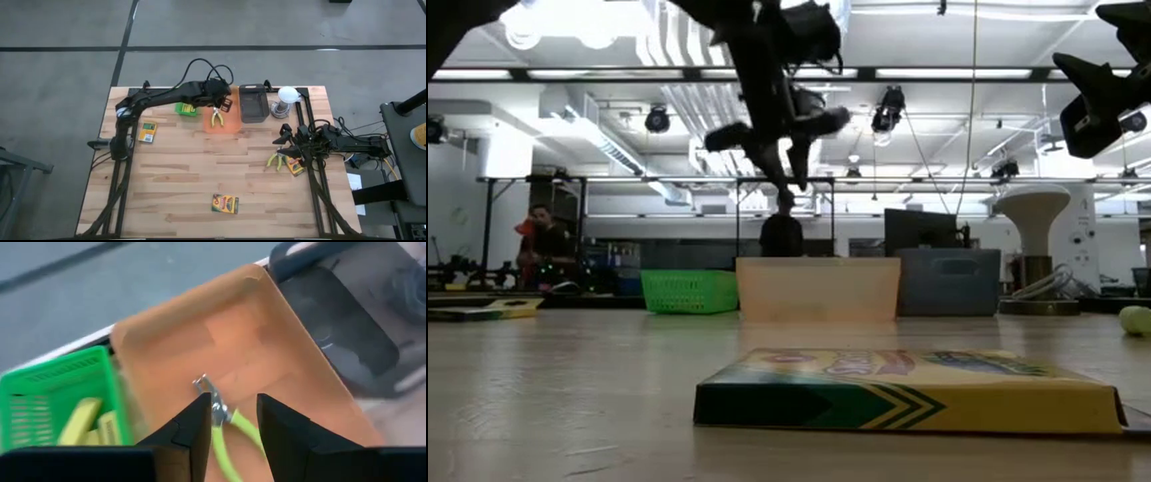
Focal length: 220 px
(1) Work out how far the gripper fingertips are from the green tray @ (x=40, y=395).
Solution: 0.268 m.
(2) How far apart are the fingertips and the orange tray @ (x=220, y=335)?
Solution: 0.202 m.
